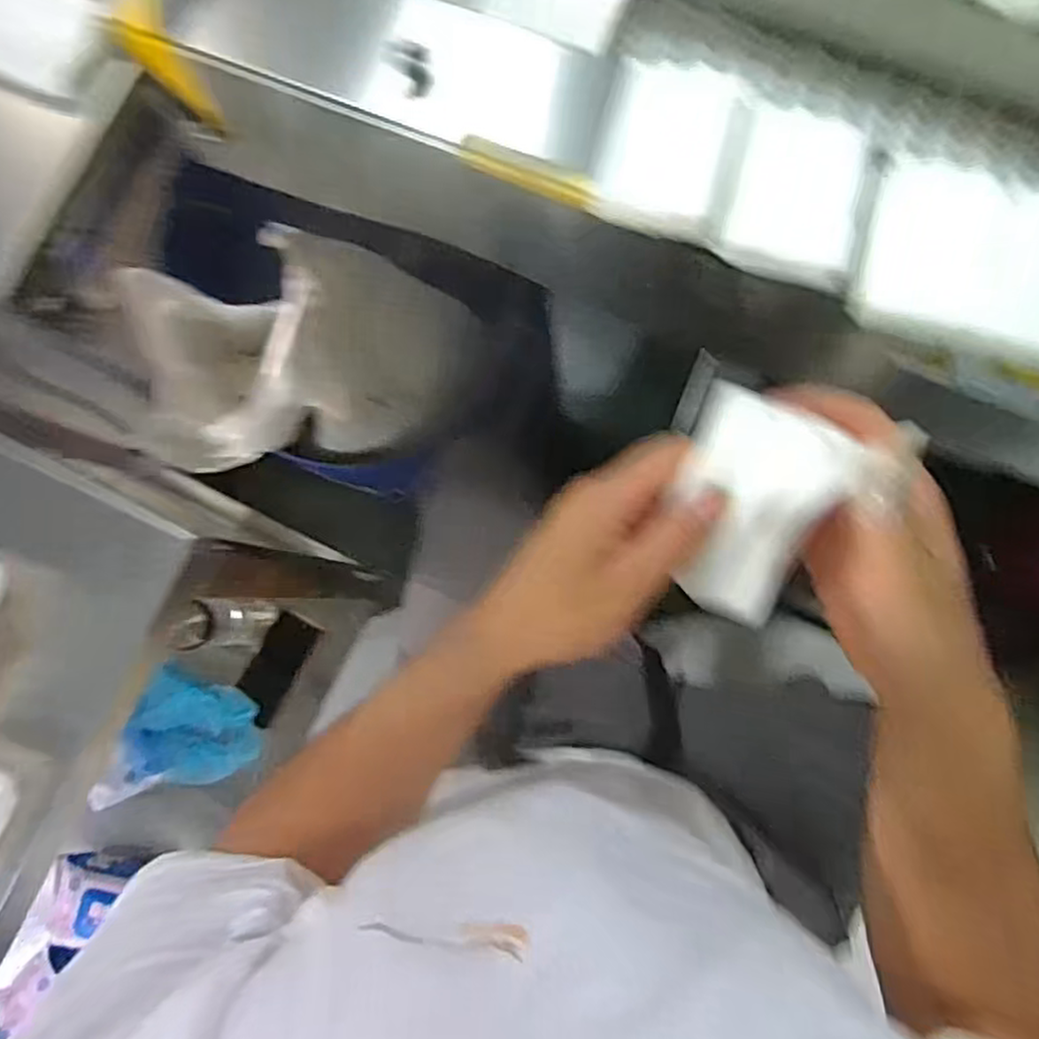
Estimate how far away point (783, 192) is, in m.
0.415
